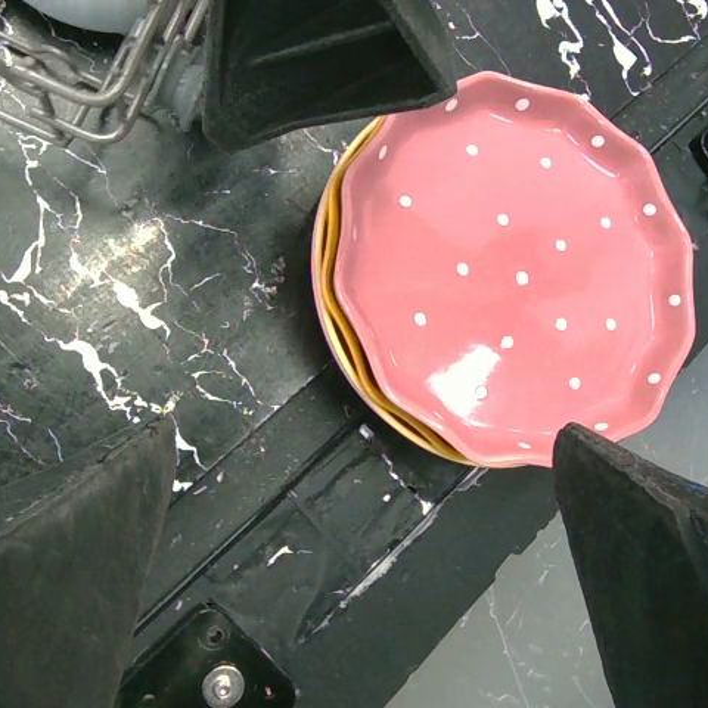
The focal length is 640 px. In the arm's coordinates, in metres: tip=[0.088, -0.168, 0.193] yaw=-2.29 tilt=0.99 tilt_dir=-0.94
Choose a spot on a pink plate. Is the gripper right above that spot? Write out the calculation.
Pink plate: pixel (511, 283)
Where the gripper would land: (251, 421)
Error right in the picture ≈ 0.122 m
Error up in the picture ≈ 0.069 m
Picture right, in the arm's axes = (cos(yaw), sin(yaw)) = (cos(-2.29), sin(-2.29)) = (-0.659, -0.752)
Picture up, in the arm's axes = (-sin(yaw), cos(yaw)) = (0.752, -0.659)
Move = error right · picture right + error up · picture up = 0.122 · (-0.659, -0.752) + 0.069 · (0.752, -0.659) = (-0.029, -0.137) m
Target = tip + move = (0.088, -0.168) + (-0.029, -0.137) = (0.059, -0.305) m
Length of the move = √((-0.029)² + (-0.137)²) = 0.140 m
Lined up (within 0.02 m)? 0.140 ≥ 0.02, so no
